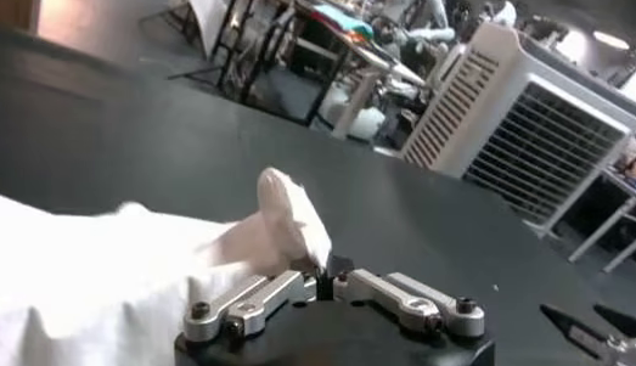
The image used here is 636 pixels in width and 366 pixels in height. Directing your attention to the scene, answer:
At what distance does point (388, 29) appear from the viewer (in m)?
2.739

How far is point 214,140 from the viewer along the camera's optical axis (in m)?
0.518

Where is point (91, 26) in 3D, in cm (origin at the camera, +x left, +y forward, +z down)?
(151.7, 257.4, -105.0)

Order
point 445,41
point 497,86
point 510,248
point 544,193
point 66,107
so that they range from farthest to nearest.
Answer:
point 445,41 > point 544,193 > point 497,86 > point 510,248 > point 66,107

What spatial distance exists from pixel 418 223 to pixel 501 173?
0.979m

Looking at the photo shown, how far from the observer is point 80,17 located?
2.592 m

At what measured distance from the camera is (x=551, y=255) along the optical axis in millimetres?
790

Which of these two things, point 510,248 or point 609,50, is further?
point 609,50

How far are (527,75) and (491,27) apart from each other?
0.299m

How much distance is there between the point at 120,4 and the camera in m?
3.139

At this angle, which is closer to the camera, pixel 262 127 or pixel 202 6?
pixel 262 127

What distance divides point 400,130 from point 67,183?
10.630ft

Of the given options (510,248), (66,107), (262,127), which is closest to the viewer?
(66,107)

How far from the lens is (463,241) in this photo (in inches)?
25.56

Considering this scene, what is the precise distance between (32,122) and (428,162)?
1.386 meters

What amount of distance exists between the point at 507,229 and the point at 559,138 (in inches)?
31.80

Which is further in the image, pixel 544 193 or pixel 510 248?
pixel 544 193

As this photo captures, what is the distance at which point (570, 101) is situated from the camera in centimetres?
132.8

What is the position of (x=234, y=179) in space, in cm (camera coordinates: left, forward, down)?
(10.0, 47.2, -0.5)

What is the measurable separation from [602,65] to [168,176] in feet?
23.619

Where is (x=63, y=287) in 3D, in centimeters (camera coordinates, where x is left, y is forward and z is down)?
(16.5, 25.4, 6.8)

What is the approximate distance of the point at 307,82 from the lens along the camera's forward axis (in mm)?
3823

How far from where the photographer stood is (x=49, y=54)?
0.485 metres
